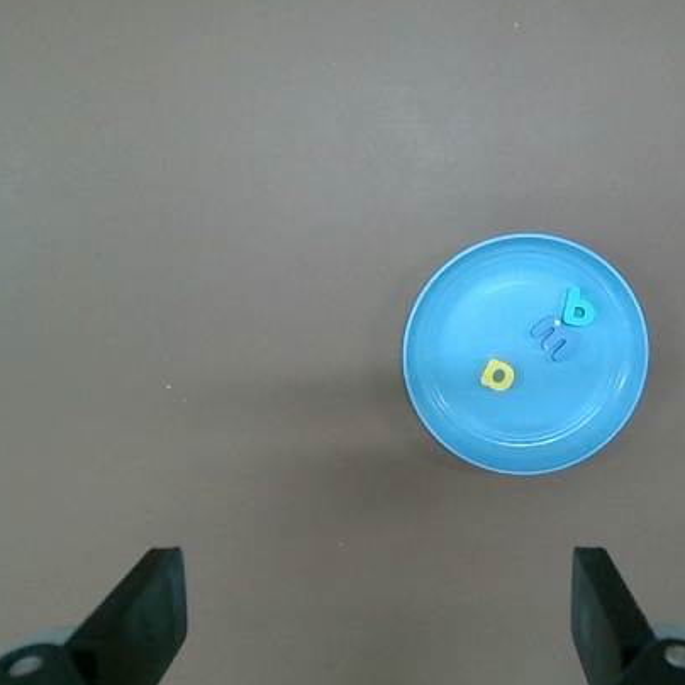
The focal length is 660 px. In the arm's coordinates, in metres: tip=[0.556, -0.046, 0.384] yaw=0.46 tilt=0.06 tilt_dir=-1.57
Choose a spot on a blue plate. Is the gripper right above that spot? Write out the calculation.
Blue plate: at (524, 345)
Where the gripper would land: (422, 325)
Gap right in the picture ≈ 0.084 m
Gap up in the picture ≈ -0.020 m
Picture right, in the arm's axes = (cos(yaw), sin(yaw)) = (cos(0.46), sin(0.46)) = (0.896, 0.444)
Picture up, in the arm's axes = (-sin(yaw), cos(yaw)) = (-0.444, 0.896)
Move = gap right × picture right + gap up × picture up = 0.084 × (0.896, 0.444) + (-0.020) × (-0.444, 0.896) = (0.084, 0.019) m
Target = tip + move = (0.556, -0.046) + (0.084, 0.019) = (0.640, -0.027) m
Length of the move = √(0.084² + 0.019²) = 0.086 m
Lined up (within 0.02 m)? 0.086 ≥ 0.02, so no
